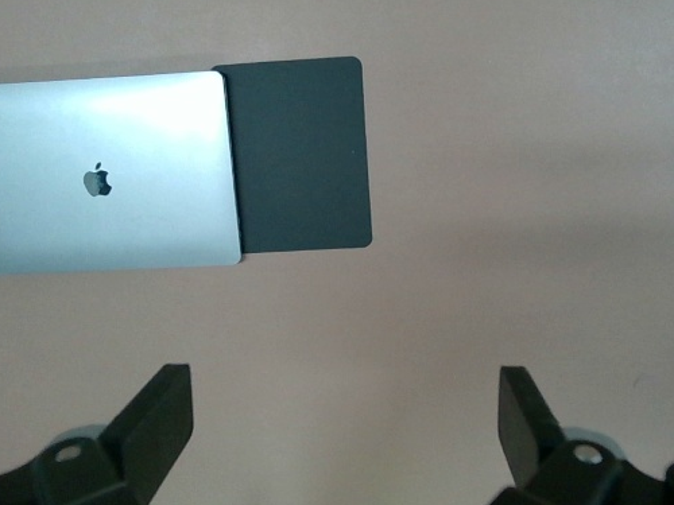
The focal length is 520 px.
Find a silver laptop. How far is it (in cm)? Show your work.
Location: (105, 173)
Opposite edges: (88, 80), (99, 269)
Span in the image = sqrt((99 - 88)^2 + (269 - 80)^2) = 189 px
Real span: about 20.9 cm
Distance = focal length * real span / span in the image = 520 * 20.9 / 189 = 57.5 cm
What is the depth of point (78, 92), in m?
0.55
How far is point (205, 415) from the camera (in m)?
0.62
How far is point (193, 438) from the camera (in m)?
0.63
